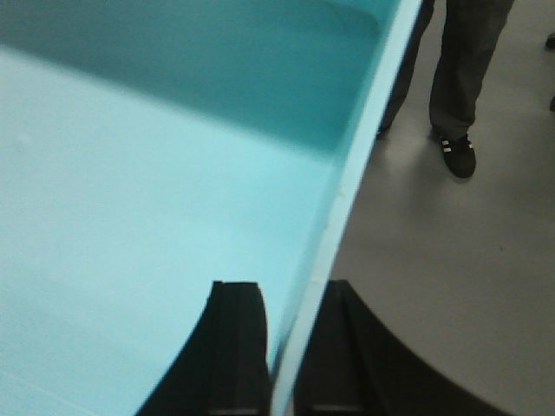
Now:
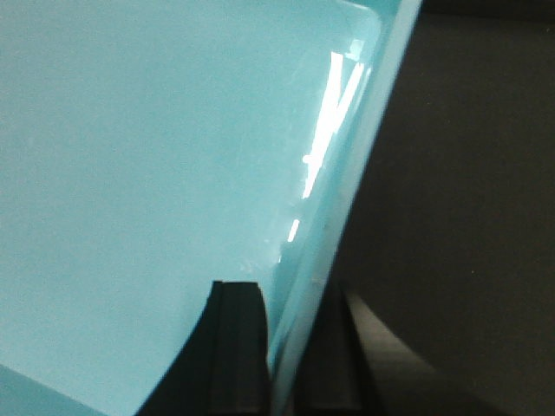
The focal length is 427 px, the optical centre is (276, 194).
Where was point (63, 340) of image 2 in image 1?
[71, 339]
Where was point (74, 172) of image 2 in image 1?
[81, 175]
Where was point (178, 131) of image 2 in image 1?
[183, 135]
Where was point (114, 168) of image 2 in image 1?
[120, 171]
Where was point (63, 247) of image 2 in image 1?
[71, 248]
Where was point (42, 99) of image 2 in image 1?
[49, 103]
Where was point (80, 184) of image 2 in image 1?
[87, 186]
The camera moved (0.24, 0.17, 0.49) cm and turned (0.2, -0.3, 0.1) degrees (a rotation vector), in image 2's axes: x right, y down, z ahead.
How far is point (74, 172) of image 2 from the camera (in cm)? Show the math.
Same point in image 1: (81, 175)
Lens distortion: small
Without the rotation = (81, 175) rotated by (-0.2, 0.3, -0.1) degrees = (84, 177)
Disparity in x = 84 - 74 = 10 px
Pixels from centre = 84 - 276 = -192 px
Depth = (focal length * move right - pixels from centre * move ahead) / disparity = (427 * 0.24 - (-192) * 0.49) / 10 = (102.48 - (-94.08)) / 10 = 196.56 / 10 = 19.7 cm
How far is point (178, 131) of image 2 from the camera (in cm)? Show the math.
Same point in image 1: (183, 135)
Lens distortion: small
Without the rotation = (183, 135) rotated by (-0.2, 0.3, -0.1) degrees = (185, 137)
Disparity in x = 185 - 178 = 7 px, too small to triangulate
Depth by eye: about 19.4 cm
